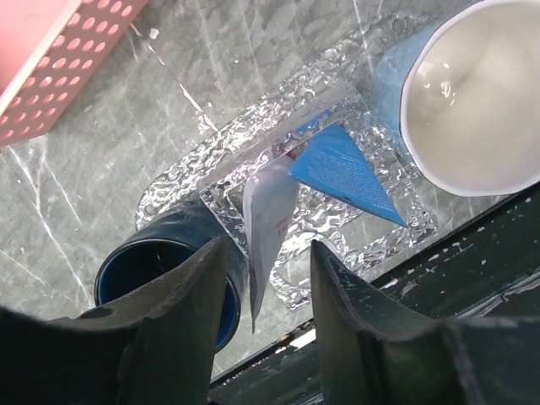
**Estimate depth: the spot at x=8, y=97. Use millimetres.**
The depth is 195 millimetres.

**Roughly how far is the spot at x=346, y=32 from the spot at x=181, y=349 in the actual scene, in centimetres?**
Straight line: 23.7 centimetres.

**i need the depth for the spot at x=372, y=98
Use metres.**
0.248 metres, roughly.

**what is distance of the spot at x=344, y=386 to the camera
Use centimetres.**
6.5 centimetres or so.

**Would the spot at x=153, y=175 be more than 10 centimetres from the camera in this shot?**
yes

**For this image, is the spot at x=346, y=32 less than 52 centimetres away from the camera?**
yes

